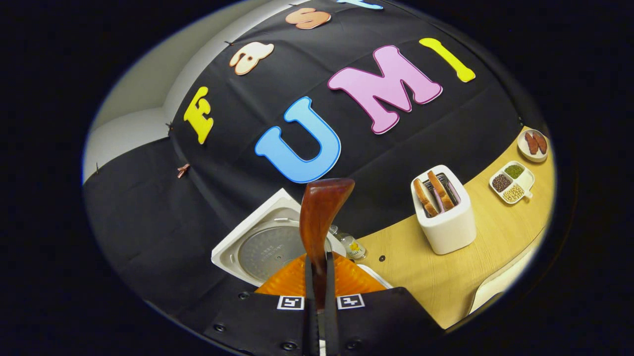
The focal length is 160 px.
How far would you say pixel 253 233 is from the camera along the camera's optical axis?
23.3 cm

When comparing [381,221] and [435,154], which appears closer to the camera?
[435,154]

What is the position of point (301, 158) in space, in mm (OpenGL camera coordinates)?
(-62, 104, -621)

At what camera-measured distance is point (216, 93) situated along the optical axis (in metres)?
0.56

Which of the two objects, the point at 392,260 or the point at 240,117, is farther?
the point at 240,117

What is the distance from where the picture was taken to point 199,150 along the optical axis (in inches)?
24.90

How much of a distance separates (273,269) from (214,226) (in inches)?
25.16

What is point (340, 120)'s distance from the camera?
0.53 meters

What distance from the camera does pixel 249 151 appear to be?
0.63 meters

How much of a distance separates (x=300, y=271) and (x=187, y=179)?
88.0cm

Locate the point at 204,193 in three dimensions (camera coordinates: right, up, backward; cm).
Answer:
(-57.6, -7.1, -66.2)

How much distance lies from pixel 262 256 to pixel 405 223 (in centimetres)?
48.6

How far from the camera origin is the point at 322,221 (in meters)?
0.10

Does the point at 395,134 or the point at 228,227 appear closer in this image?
the point at 395,134

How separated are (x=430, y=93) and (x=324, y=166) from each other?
0.54 metres

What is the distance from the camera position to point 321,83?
19.10 inches

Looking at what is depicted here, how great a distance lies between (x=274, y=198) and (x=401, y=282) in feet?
1.32

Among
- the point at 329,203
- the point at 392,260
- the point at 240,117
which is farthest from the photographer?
the point at 240,117

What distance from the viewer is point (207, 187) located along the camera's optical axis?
0.66 m

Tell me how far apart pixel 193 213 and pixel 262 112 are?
719 mm

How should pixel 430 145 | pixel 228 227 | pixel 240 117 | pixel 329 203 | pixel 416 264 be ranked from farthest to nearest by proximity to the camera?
1. pixel 228 227
2. pixel 240 117
3. pixel 430 145
4. pixel 416 264
5. pixel 329 203

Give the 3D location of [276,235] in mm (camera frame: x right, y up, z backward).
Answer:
(-69, -102, -246)

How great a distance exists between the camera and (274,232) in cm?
24.4
